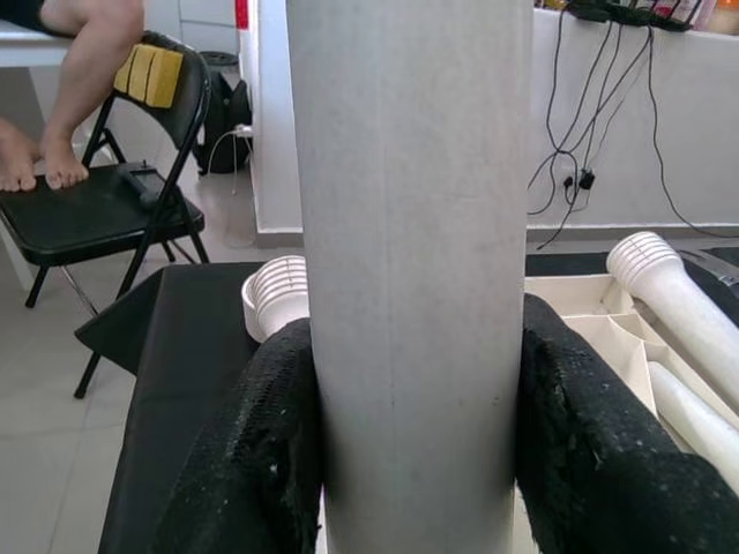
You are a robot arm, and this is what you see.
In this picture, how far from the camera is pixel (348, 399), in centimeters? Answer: 7.0cm
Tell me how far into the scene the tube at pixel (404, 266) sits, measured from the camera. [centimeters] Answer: 6.2cm
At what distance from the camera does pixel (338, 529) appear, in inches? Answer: 3.2in
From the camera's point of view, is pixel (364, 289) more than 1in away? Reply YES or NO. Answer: YES
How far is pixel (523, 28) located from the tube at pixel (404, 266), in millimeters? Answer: 36mm
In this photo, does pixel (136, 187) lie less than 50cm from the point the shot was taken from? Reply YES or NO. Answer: NO
